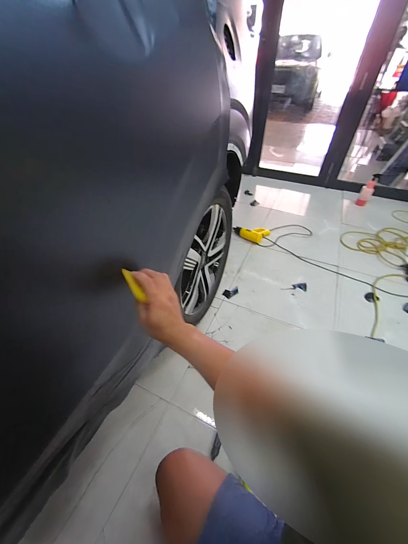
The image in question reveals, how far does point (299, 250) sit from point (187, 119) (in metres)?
1.598

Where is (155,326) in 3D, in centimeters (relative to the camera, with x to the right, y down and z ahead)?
(-8.3, 9.3, 38.2)

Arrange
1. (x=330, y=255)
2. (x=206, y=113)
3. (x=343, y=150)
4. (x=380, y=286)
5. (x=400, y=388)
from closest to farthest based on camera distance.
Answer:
(x=206, y=113) → (x=400, y=388) → (x=380, y=286) → (x=330, y=255) → (x=343, y=150)

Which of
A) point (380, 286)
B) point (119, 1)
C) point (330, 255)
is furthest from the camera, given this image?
point (330, 255)

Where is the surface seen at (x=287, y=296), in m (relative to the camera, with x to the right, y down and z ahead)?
(0.515, 0.150, 1.372)

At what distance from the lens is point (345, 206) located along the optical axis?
225.0 cm

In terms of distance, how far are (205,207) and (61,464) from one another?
0.694 m

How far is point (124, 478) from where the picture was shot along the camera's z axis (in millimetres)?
798

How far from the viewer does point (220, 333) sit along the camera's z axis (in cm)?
115.3

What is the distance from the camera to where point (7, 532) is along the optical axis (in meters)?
0.400

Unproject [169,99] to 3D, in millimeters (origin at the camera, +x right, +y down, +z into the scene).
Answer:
(-66, -329, 424)

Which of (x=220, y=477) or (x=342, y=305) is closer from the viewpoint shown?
(x=220, y=477)

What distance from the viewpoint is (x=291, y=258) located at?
1.573 m

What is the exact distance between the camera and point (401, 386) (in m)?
1.103

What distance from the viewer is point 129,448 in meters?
0.848

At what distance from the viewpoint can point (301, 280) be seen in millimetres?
1419

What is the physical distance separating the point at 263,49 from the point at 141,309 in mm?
2745

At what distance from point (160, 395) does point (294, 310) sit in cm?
87.5

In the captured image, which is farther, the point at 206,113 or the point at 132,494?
the point at 132,494

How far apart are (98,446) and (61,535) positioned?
0.225m

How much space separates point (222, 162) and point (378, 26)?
226.6 cm

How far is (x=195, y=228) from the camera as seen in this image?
2.033 feet

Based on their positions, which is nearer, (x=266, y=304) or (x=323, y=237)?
(x=266, y=304)
